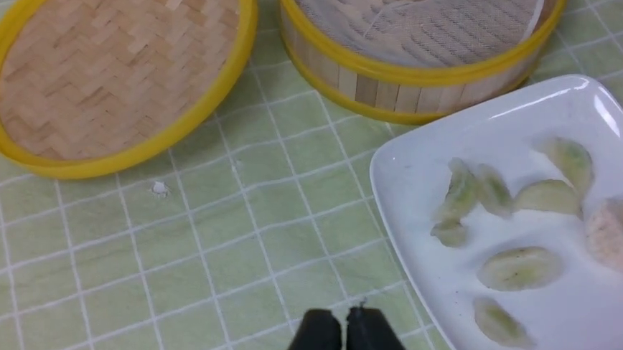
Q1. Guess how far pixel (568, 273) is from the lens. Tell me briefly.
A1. Maybe 19.8 inches.

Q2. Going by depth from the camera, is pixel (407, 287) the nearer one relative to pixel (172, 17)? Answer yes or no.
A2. Yes

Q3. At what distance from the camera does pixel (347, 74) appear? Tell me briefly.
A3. It's 21.4 inches away.

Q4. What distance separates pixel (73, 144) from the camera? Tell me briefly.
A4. Depth: 21.3 inches.

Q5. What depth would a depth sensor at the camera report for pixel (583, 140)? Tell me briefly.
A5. Close to 22.0 inches.

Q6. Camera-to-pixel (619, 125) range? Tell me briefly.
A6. I'd say 21.8 inches.

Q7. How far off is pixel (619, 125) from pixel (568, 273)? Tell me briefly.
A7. Somewhere around 5.7 inches.

